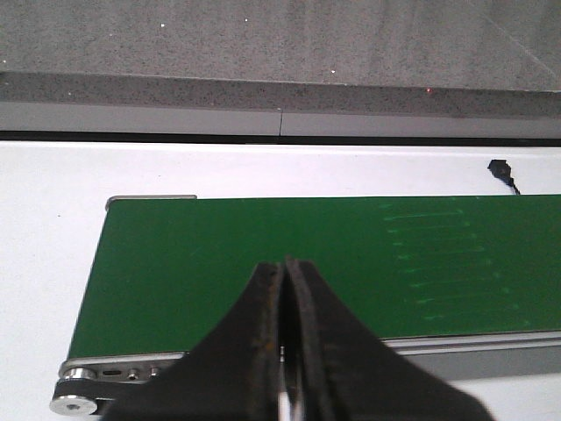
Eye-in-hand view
**Question:** How far apart, point to point, are the surface at (220,308) and the surface at (177,74)? Answer in cm.
**Answer:** around 30.8 centimeters

**Question:** How far apart, point to point, are the surface at (426,45) and the surface at (58,248)? Answer in cm.
**Answer:** around 55.8 centimeters

**Question:** How far apart, point to point, are the surface at (223,236) and the surface at (209,353)? Answer in cm.
**Answer:** around 30.4 centimeters

**Question:** Which of the surface at (209,353) and the surface at (426,45) is at the front, depth-wise?
**Answer:** the surface at (209,353)

